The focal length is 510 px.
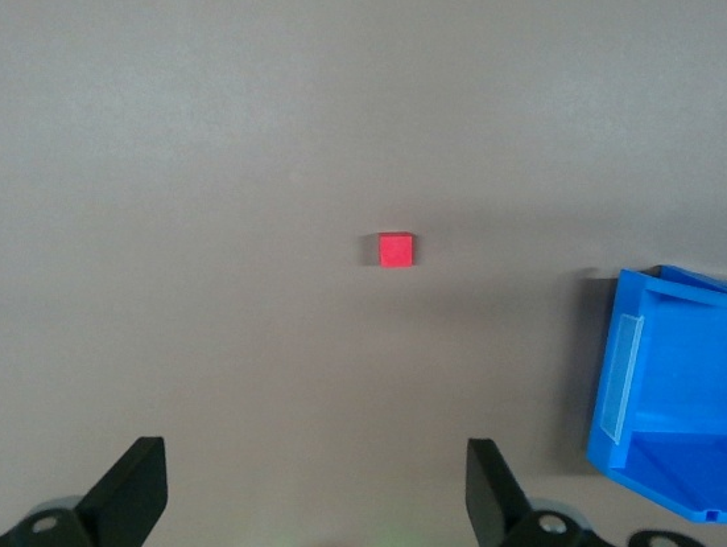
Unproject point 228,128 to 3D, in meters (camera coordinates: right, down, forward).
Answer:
(-0.151, -0.162, 0.569)

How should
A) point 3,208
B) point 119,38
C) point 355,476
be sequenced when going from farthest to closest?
point 355,476, point 3,208, point 119,38

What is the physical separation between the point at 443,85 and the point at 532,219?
0.185 metres

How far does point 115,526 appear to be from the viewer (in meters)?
0.116

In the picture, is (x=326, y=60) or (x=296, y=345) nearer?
(x=326, y=60)

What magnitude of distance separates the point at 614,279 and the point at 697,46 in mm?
269

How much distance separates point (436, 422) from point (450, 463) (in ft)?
0.208

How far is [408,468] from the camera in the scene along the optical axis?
0.669 meters

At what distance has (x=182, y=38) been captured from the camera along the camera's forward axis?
1.788 ft

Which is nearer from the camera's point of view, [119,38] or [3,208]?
[119,38]

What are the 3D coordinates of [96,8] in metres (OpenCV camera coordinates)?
(-0.284, -0.281, 0.534)

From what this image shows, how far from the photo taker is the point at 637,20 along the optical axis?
56.0 cm

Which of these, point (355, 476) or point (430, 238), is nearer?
point (430, 238)

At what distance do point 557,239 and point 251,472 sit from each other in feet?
1.590

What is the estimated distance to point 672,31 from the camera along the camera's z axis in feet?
1.851

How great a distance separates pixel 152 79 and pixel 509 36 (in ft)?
1.291

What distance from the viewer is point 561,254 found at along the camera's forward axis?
0.614m

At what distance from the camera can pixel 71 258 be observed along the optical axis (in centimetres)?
59.5

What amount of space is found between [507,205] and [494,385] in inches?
8.83

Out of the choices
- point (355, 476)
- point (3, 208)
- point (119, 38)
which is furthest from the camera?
point (355, 476)

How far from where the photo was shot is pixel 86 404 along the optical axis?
63.6 centimetres

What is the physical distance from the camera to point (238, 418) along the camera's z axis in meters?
0.646

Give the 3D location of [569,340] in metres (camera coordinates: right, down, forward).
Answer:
(0.254, 0.083, 0.637)
